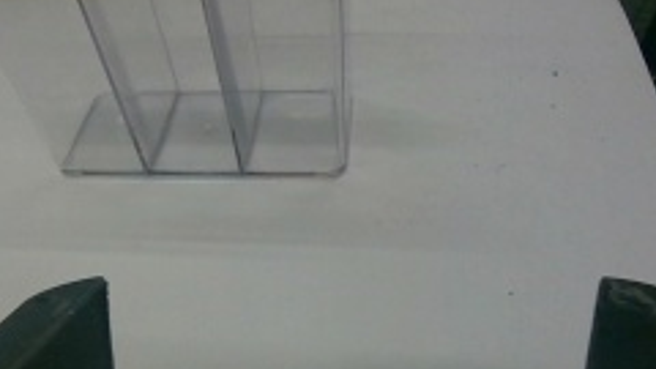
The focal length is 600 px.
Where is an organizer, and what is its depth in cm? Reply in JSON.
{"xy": [173, 50], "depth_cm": 20.7}
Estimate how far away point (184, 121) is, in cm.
23.2
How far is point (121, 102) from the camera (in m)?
0.23
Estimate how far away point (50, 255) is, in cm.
23.3
